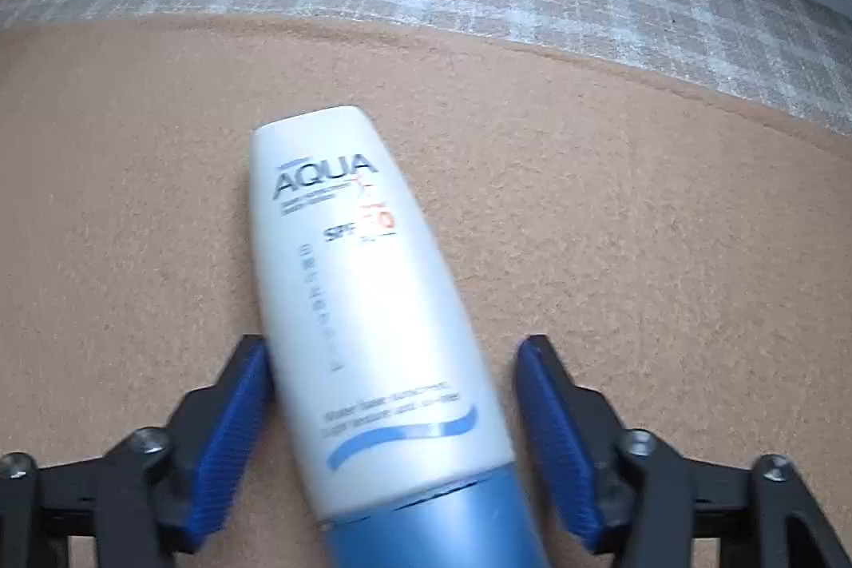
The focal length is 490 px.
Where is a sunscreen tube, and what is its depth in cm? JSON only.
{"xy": [391, 407], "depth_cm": 8.8}
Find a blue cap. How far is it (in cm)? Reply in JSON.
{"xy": [445, 558], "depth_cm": 7.3}
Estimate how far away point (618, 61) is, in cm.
18.2
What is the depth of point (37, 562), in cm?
4.6
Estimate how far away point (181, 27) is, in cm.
21.0
